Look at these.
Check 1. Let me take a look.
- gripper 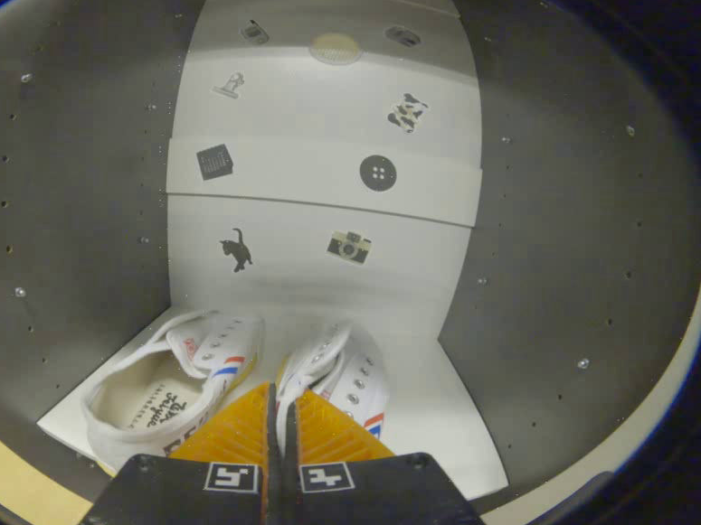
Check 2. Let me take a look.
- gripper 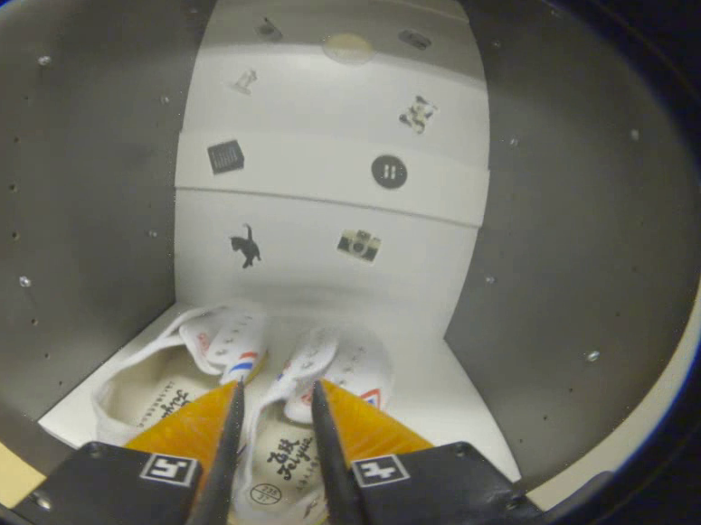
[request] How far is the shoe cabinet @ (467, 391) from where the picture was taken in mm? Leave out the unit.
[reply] 261
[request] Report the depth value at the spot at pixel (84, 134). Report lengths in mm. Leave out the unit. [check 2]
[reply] 122
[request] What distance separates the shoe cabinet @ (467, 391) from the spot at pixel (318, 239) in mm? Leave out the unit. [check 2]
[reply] 243
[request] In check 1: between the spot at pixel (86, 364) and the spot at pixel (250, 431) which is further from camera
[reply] spot at pixel (86, 364)
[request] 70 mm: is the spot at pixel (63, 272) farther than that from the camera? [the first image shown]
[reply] yep
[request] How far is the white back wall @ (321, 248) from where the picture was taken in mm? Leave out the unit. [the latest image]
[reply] 320
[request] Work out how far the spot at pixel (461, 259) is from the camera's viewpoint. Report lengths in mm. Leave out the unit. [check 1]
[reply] 340
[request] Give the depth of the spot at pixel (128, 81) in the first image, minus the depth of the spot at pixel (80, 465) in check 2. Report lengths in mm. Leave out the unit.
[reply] 126
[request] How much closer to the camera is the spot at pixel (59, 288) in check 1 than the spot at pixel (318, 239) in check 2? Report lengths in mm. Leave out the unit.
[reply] 185
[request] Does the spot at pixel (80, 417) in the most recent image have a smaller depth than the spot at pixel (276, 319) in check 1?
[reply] yep
